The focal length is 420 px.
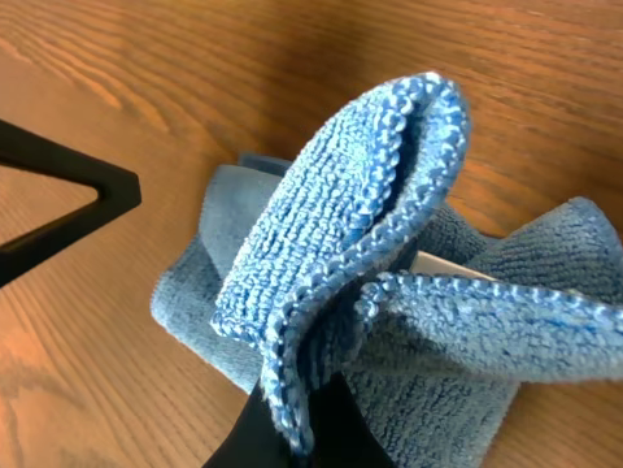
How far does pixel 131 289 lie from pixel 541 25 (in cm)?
27.5

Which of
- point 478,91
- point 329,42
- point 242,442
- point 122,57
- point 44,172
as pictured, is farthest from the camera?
point 122,57

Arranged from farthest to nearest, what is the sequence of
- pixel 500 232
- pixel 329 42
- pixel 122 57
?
pixel 122 57, pixel 329 42, pixel 500 232

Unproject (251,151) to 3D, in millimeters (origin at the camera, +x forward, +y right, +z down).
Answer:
(259, -37, -51)

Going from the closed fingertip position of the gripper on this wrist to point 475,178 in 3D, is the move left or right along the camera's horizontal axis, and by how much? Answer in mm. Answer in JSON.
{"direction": "right", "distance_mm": 81}

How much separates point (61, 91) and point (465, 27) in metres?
0.331

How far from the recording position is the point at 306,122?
0.248 metres

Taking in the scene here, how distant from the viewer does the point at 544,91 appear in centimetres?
19.9

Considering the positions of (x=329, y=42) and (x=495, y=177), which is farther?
(x=329, y=42)

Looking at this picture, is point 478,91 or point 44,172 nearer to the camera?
point 44,172

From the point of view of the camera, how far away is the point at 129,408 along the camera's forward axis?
248 mm

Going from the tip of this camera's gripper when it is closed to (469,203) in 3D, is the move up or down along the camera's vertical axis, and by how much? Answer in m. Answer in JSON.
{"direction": "up", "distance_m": 0.049}

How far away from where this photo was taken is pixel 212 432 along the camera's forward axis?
0.223m

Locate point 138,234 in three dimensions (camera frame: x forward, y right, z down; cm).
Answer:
(28.0, -11.7, 0.0)

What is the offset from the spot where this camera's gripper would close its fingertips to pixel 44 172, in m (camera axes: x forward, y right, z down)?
(0.057, -0.096, -0.057)

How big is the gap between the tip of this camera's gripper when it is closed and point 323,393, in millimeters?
20

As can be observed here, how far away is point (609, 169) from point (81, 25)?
422 millimetres

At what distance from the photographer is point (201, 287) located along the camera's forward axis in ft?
0.730

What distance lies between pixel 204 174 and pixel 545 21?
0.204 meters

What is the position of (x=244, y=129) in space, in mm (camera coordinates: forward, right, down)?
(266, -43, -66)

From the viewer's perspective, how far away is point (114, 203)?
0.571ft

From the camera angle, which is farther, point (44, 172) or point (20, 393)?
point (20, 393)

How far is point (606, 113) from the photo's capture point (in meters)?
0.187

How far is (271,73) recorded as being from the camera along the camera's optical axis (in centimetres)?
26.8

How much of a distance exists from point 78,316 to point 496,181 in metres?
0.273

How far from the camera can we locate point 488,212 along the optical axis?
19.6 centimetres

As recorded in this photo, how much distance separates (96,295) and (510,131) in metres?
0.269
